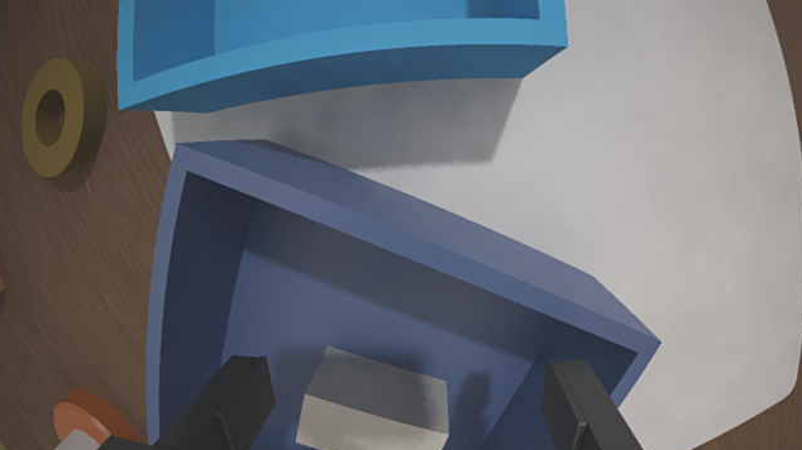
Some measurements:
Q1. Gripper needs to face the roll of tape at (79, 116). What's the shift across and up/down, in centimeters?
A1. 17.3 centimetres left, then 10.3 centimetres up

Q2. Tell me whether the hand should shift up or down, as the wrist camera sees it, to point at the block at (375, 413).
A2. down

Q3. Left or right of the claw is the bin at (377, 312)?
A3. left

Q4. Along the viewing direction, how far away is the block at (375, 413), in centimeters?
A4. around 15.7 centimetres

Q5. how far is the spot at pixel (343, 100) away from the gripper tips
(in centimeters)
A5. around 12.0 centimetres

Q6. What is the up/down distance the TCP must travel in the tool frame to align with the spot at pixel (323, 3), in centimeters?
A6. 13.5 centimetres up

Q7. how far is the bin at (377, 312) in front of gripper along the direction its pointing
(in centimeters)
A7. around 7.3 centimetres

